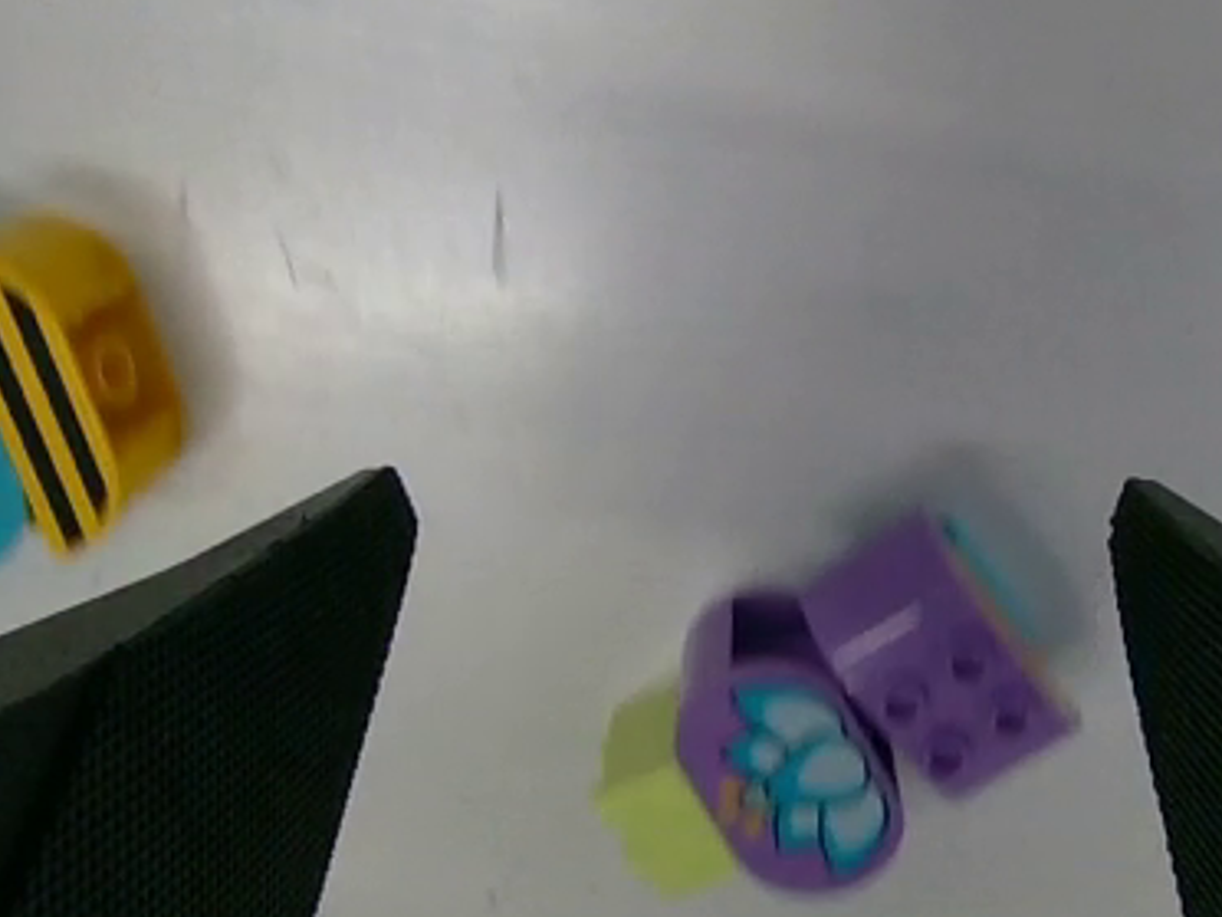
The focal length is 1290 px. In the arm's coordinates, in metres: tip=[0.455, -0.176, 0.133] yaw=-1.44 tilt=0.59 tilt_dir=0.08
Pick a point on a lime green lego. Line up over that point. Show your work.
Lime green lego: at (648, 797)
Going straight down, the gripper lands at: (762, 255)
Offset right in the image ≈ -0.024 m
Offset up in the image ≈ -0.114 m
Image right, in the arm's axes = (cos(yaw), sin(yaw)) = (cos(-1.44), sin(-1.44)) = (0.130, -0.991)
Image up, in the arm's axes = (-sin(yaw), cos(yaw)) = (0.991, 0.130)
Move = offset right * image right + offset up * image up = -0.024 * (0.130, -0.991) + (-0.114) * (0.991, 0.130) = (-0.116, 0.009) m
Goal = tip + move = (0.455, -0.176) + (-0.116, 0.009) = (0.339, -0.167) m
Length of the move = sqrt((-0.116)^2 + 0.009^2) = 0.116 m
Lined up before the move (within 0.02 m)? 0.116 >= 0.02, so no
